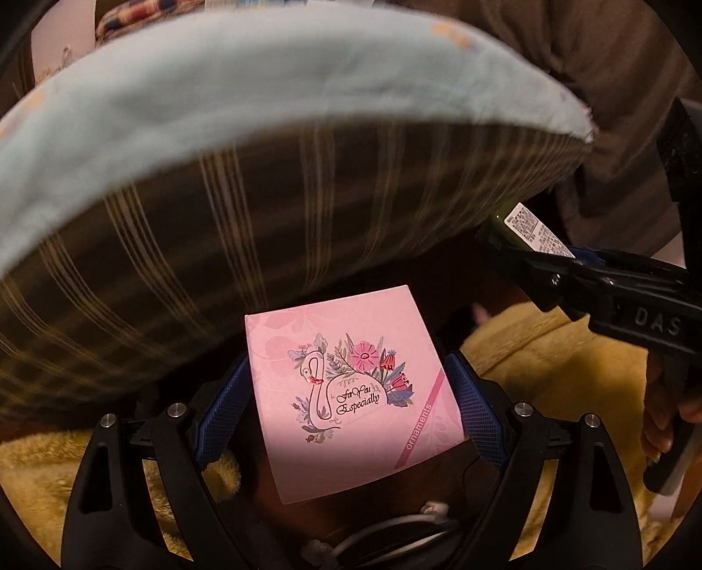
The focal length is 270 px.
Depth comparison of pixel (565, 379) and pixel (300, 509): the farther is pixel (300, 509).
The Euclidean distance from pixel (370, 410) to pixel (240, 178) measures 9.5 cm.
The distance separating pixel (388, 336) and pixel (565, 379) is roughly 28.0 cm.
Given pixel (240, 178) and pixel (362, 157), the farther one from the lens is pixel (362, 157).
